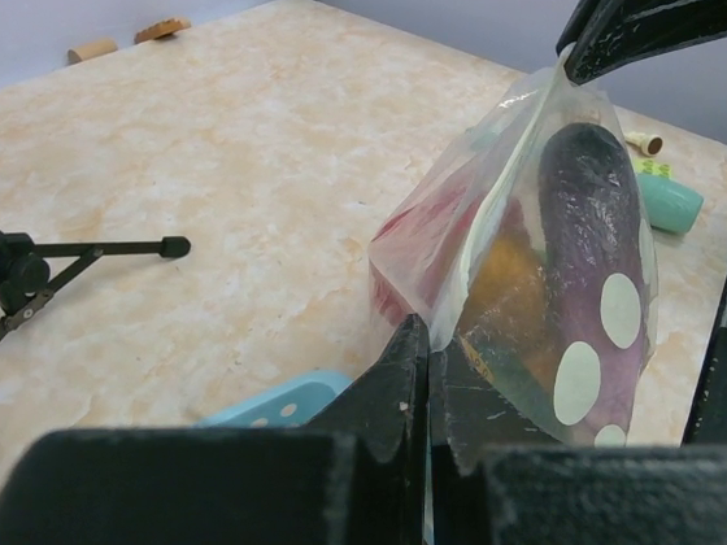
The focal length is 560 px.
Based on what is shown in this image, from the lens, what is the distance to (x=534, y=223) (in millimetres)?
193

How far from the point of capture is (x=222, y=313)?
1.323 feet

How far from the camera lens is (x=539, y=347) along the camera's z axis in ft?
0.588

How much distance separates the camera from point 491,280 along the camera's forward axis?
0.569 ft

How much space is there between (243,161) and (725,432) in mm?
450

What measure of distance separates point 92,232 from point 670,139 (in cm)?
60.7

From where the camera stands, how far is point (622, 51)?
0.243 metres

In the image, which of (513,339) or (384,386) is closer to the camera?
(384,386)

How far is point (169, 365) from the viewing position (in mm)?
370

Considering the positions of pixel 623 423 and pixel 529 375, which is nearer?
pixel 529 375

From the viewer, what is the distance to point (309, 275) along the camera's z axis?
1.419 ft

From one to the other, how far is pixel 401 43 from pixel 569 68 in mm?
576

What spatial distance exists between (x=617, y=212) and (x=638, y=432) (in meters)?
0.189

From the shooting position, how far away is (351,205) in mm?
499

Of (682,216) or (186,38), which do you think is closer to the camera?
(682,216)

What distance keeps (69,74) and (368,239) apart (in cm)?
41.7

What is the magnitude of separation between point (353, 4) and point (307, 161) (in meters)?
0.479

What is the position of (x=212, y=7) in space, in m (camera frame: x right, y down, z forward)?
(-0.212, -0.377, 0.811)

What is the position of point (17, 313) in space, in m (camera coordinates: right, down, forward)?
(-0.211, 0.025, 0.369)

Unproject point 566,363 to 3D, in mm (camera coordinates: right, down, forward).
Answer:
(69, 31, 185)

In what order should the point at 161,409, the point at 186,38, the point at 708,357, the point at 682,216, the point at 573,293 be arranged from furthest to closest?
the point at 186,38 → the point at 682,216 → the point at 708,357 → the point at 161,409 → the point at 573,293

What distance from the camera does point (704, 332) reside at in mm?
405

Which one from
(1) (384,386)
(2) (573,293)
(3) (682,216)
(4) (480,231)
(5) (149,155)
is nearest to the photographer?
(1) (384,386)
